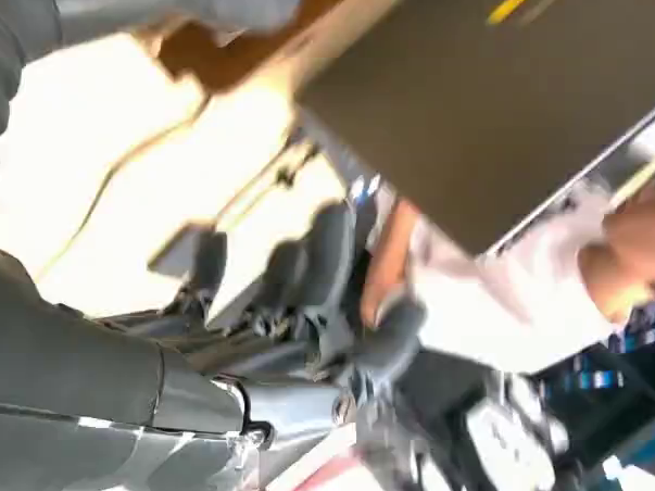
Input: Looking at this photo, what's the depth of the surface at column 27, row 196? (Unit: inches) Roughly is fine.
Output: Maybe 13 in.
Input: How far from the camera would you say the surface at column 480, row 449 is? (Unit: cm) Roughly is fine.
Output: Roughly 179 cm.
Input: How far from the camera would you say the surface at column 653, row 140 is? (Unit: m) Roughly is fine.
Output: Roughly 2.31 m from the viewpoint.
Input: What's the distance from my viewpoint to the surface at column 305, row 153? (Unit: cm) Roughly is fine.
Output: About 51 cm.
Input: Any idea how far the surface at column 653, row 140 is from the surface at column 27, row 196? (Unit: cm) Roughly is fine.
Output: 271 cm or so.
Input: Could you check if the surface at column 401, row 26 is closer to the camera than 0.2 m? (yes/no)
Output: No
